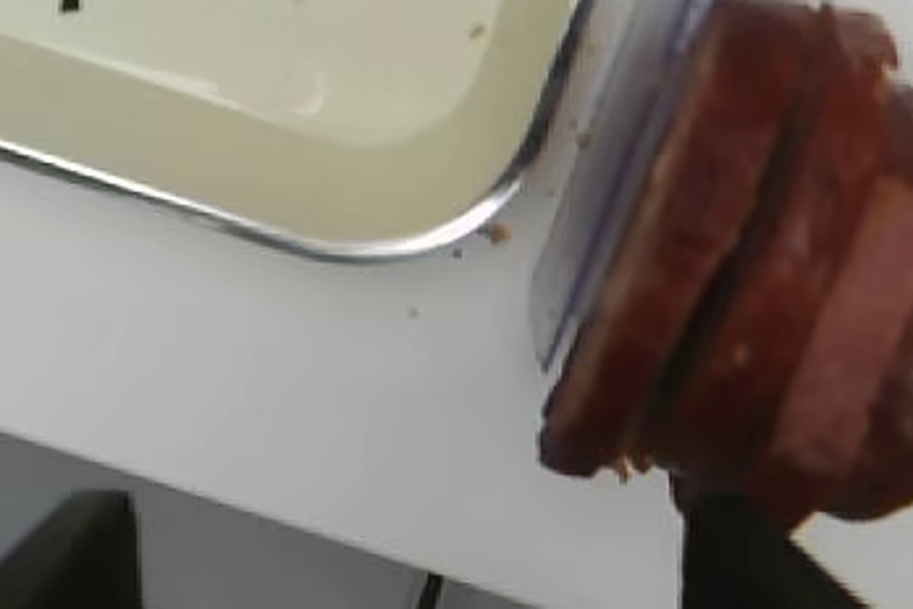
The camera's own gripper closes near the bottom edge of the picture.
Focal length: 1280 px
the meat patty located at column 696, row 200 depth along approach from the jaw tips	1.1 inches
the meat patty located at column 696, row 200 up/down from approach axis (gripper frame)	1.1 inches up
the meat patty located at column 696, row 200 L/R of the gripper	Right
